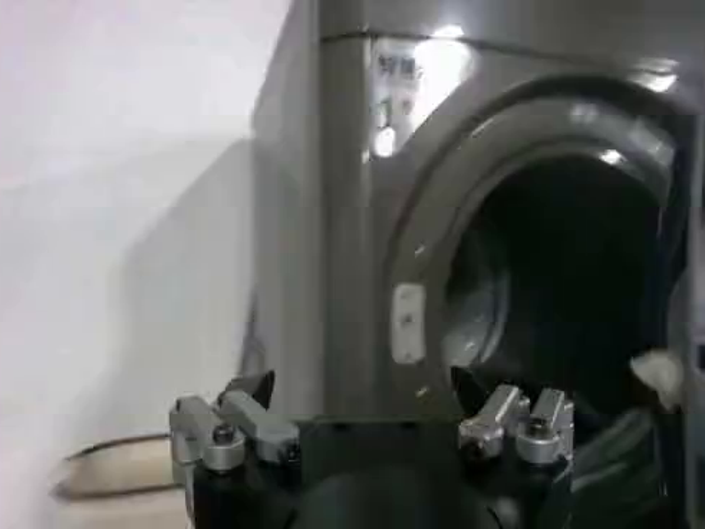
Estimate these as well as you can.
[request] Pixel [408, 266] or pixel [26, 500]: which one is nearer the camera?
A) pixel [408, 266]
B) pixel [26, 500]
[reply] A
